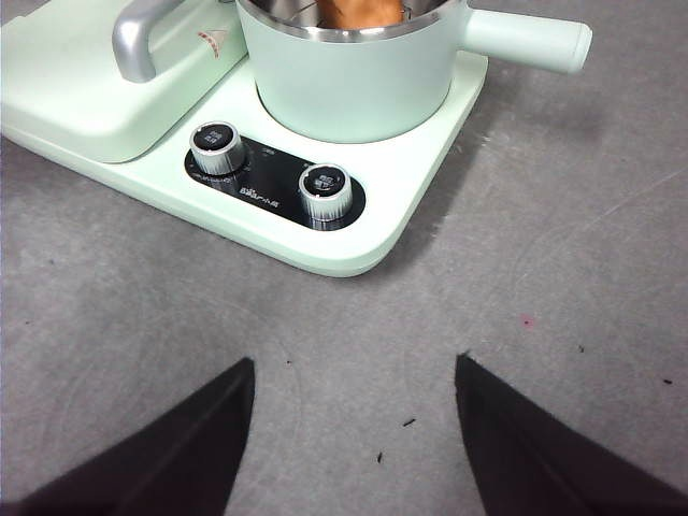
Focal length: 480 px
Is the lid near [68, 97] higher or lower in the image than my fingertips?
The lid near [68, 97] is higher in the image.
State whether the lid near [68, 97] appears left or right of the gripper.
Looks like left.
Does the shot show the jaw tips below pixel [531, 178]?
Yes.
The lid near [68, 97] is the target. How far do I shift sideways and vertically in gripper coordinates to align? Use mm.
Move 196 millimetres left and 53 millimetres up.
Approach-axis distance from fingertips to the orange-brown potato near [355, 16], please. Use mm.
267 millimetres more.
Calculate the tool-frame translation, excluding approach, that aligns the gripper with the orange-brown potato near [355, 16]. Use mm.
Move 1 millimetre right and 105 millimetres up.
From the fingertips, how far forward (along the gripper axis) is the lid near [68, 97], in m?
Around 0.248 metres forward.
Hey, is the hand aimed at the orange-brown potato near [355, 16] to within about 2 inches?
no
